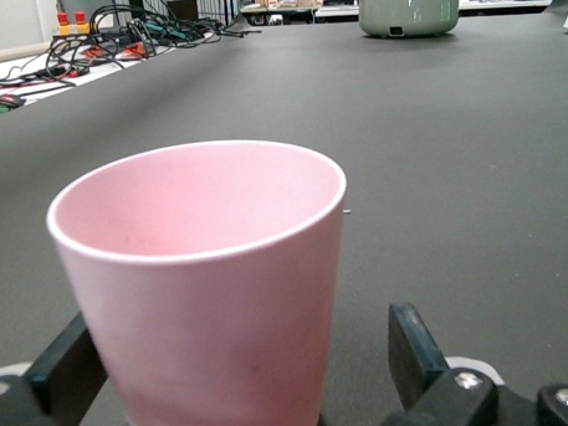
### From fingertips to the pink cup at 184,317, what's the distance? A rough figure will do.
~7 cm

